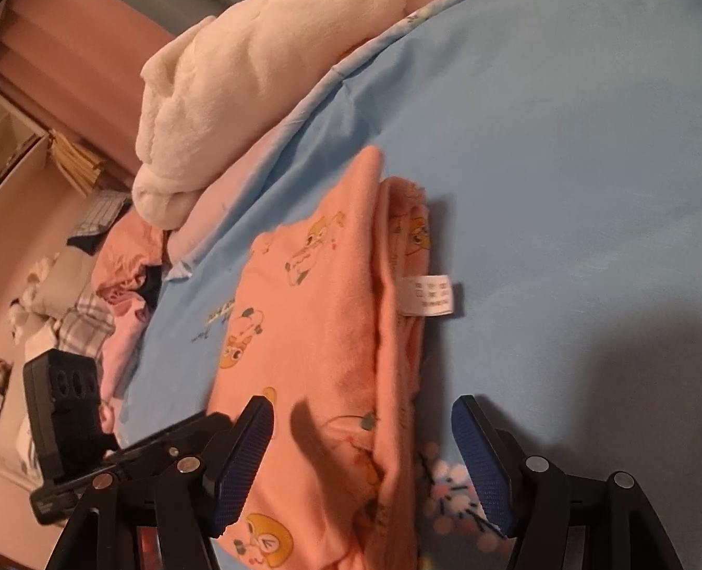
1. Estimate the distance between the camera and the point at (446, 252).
About 6.2 inches
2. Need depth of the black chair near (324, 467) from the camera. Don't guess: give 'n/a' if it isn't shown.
n/a
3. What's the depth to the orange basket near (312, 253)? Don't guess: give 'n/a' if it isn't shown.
n/a
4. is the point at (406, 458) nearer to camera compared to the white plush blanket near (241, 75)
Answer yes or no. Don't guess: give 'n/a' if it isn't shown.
Yes
